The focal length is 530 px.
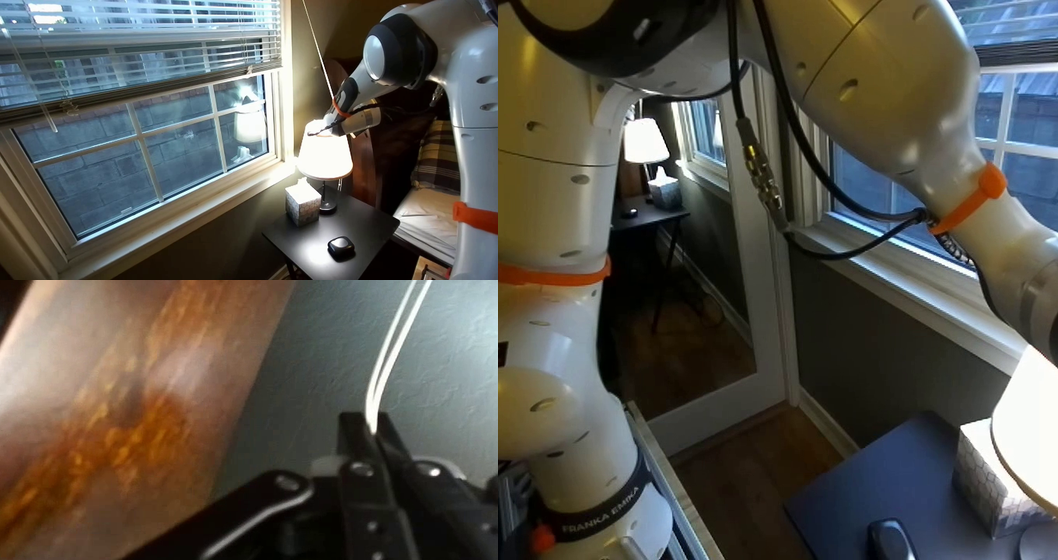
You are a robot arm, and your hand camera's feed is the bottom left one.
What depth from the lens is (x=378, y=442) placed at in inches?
5.67

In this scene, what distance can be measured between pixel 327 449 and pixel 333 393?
1.97 inches

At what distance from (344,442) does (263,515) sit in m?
0.052

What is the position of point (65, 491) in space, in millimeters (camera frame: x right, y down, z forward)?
(-43, 17, 126)

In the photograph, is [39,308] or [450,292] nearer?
[39,308]

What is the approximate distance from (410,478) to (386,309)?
0.328 m

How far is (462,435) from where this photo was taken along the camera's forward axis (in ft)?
1.139

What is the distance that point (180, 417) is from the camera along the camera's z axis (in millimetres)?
157

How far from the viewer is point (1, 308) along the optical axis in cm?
11.0

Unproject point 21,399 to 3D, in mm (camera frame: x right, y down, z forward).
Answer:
(-48, -4, 114)

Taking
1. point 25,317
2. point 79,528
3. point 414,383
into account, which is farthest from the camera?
point 414,383

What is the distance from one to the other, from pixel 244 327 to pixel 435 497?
8.9 centimetres

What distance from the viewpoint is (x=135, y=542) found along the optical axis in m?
0.148

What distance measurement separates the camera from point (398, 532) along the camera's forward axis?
9.6 centimetres

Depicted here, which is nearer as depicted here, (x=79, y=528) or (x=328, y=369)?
(x=79, y=528)

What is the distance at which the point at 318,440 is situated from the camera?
0.385 m

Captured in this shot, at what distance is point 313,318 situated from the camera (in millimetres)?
442

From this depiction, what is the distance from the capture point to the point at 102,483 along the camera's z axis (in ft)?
0.444

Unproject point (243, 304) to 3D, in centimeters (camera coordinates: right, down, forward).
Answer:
(-0.2, -3.9, 17.5)

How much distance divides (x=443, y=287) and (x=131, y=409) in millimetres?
354

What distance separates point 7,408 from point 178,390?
52 millimetres

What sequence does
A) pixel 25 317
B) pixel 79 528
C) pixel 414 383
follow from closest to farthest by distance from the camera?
pixel 25 317, pixel 79 528, pixel 414 383

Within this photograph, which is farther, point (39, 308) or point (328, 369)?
point (328, 369)
